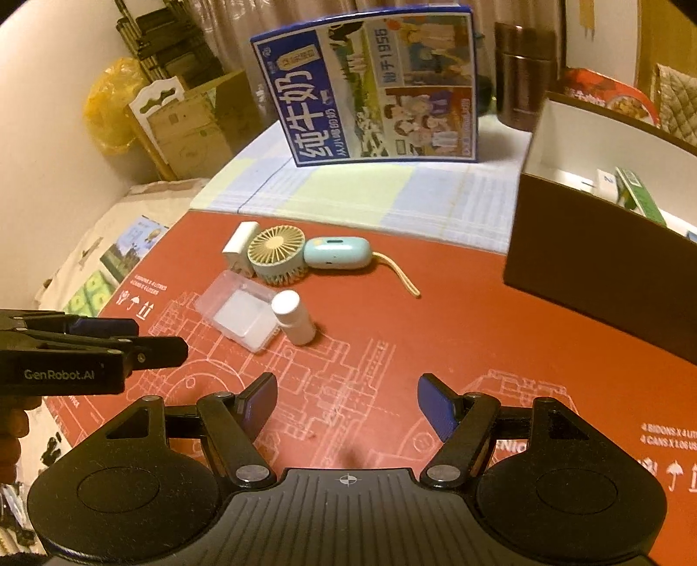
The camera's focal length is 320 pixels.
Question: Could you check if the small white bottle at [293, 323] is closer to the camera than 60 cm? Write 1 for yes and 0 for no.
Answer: 1

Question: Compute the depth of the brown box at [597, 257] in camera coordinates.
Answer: 19.1 cm

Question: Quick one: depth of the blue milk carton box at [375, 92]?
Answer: 35.1 cm

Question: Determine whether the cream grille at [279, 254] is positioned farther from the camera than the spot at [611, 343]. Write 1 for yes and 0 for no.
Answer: 1

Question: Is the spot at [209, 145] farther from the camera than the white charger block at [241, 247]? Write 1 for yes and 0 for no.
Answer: 1

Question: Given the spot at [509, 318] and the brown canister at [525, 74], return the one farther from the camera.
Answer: the brown canister at [525, 74]

